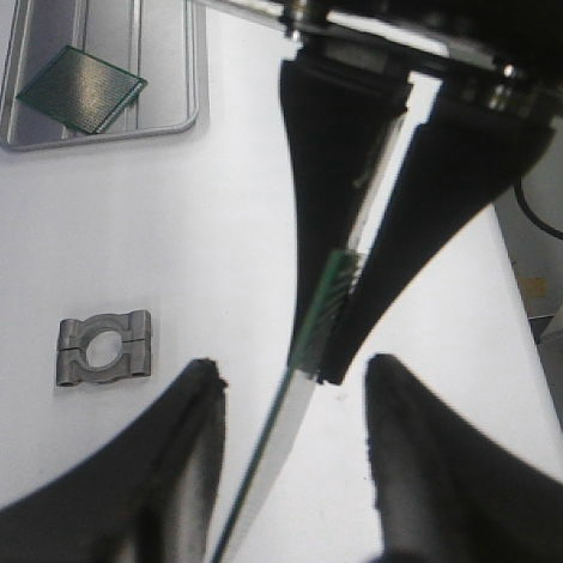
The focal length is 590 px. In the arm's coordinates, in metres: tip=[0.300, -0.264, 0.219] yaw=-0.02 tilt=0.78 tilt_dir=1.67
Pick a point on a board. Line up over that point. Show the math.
Board: at (325, 304)
Spot straight below the gripper: (321, 488)
Error right in the picture ~ 0.007 m
Error up in the picture ~ 0.027 m
Picture right, in the arm's axes = (cos(yaw), sin(yaw)) = (cos(-0.02), sin(-0.02)) = (1.000, -0.020)
Picture up, in the arm's axes = (-sin(yaw), cos(yaw)) = (0.020, 1.000)
Move = error right * picture right + error up * picture up = 0.007 * (1.000, -0.020) + 0.027 * (0.020, 1.000) = (0.008, 0.027) m
New position = tip + move = (0.300, -0.264) + (0.008, 0.027) = (0.308, -0.237) m
Length of the move = sqrt(0.008**2 + 0.027**2) = 0.028 m
Lined up before moving (within 0.02 m)? 0.028 >= 0.02, so no
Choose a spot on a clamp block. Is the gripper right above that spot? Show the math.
Clamp block: at (106, 350)
Spot straight below the gripper: (321, 488)
Error right in the picture ~ -0.125 m
Error up in the picture ~ 0.074 m
Picture right, in the arm's axes = (cos(yaw), sin(yaw)) = (cos(-0.02), sin(-0.02)) = (1.000, -0.020)
Picture up, in the arm's axes = (-sin(yaw), cos(yaw)) = (0.020, 1.000)
Move = error right * picture right + error up * picture up = -0.125 * (1.000, -0.020) + 0.074 * (0.020, 1.000) = (-0.124, 0.076) m
New position = tip + move = (0.300, -0.264) + (-0.124, 0.076) = (0.176, -0.188) m
Length of the move = sqrt((-0.124)**2 + 0.076**2) = 0.145 m
Lined up (within 0.02 m)? 0.145 >= 0.02, so no
